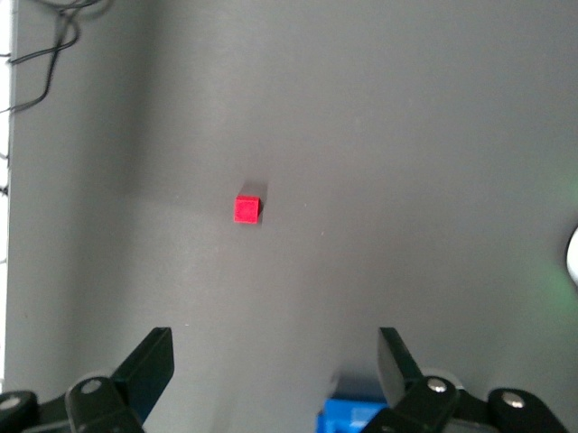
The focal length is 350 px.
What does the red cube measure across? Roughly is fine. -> 4 cm.
